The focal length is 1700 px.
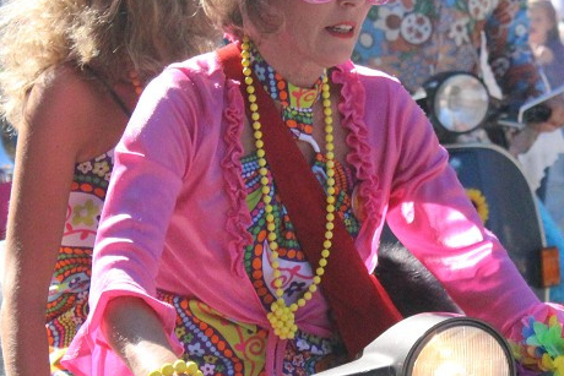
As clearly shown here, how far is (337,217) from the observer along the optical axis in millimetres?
2690

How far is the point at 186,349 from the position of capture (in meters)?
2.63

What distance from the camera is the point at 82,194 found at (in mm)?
3120

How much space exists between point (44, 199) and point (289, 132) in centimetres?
46

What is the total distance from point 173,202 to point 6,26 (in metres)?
0.93

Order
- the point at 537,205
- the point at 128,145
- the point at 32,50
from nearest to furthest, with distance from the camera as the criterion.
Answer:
the point at 128,145 → the point at 32,50 → the point at 537,205

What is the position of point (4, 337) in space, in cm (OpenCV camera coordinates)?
(-45, 24, 278)

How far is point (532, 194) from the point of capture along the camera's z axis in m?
4.90

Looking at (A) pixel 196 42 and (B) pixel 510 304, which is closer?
(B) pixel 510 304

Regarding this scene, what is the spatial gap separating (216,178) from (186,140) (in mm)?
84

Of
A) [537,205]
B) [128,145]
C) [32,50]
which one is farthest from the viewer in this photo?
[537,205]

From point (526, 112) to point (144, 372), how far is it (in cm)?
299

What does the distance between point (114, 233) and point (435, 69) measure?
296 centimetres

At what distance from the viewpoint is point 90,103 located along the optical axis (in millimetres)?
3061

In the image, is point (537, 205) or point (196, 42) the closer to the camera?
point (196, 42)

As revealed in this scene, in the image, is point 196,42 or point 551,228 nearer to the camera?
point 196,42

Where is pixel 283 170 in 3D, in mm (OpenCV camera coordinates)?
(3, -27, 2654)

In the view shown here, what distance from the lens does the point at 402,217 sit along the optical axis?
2.82 m

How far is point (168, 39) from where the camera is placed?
125 inches

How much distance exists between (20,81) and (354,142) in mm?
736

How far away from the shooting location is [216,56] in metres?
2.73

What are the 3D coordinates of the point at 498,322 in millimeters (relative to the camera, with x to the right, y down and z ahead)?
(338, 211, 2634)

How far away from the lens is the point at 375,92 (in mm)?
2837
